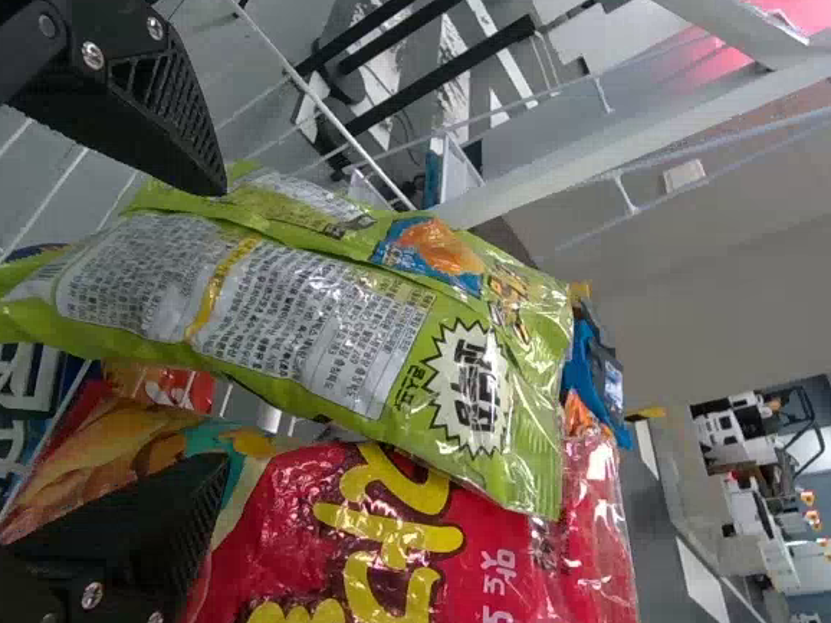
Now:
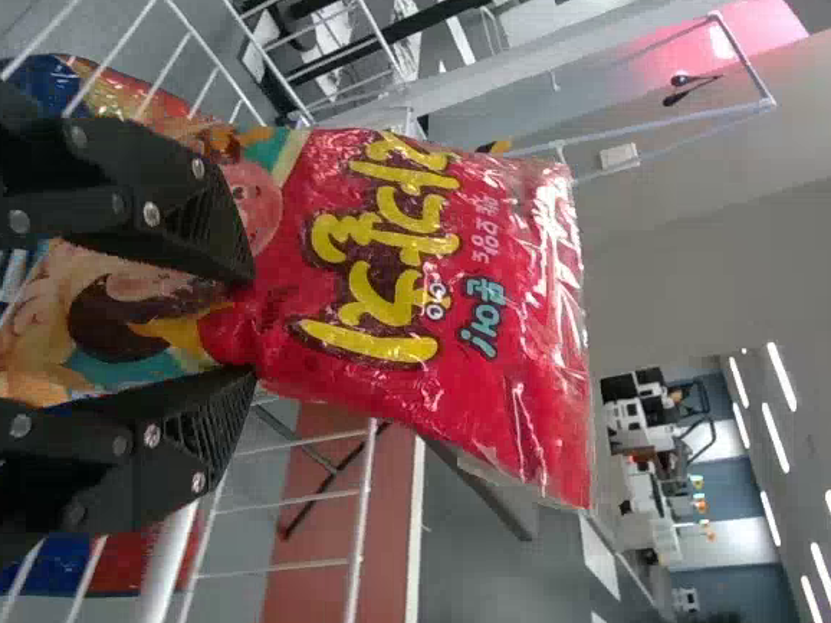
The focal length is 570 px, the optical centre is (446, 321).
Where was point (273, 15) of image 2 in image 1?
[323, 75]
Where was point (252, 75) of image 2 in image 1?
[305, 136]
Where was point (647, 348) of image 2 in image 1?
[736, 374]
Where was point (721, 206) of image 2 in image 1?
[805, 220]
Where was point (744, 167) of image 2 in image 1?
[828, 175]
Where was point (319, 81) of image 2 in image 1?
[372, 131]
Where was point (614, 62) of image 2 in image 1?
[670, 76]
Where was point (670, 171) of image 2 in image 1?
[743, 187]
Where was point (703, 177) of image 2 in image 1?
[782, 190]
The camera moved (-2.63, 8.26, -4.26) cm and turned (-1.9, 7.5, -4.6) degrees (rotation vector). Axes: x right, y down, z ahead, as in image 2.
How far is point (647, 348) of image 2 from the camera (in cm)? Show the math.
Same point in image 1: (736, 374)
Lens distortion: small
Without the rotation = (736, 374) rotated by (1.9, -7.5, 4.6) degrees = (643, 371)
Disparity in y = 371 − 348 = 23 px
Pixels from centre = 371 − 321 = 50 px
Depth = (focal length × move down − pixels from centre × move ahead) / disparity = (570 × 8.26 − 50 × (-4.26)) / 23 = (4708.2 − (-213)) / 23 = 4921.2 / 23 = 214.0 cm
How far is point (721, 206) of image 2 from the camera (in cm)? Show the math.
Same point in image 1: (805, 220)
Lens distortion: small
Without the rotation = (805, 220) rotated by (1.9, -7.5, 4.6) degrees = (717, 233)
Disparity in y = 233 − 206 = 27 px
Pixels from centre = 233 − 321 = -88 px
Depth = (focal length × move down − pixels from centre × move ahead) / disparity = (570 × 8.26 − (-88) × (-4.26)) / 27 = (4708.2 − 374.88) / 27 = 4333.32 / 27 = 160.5 cm
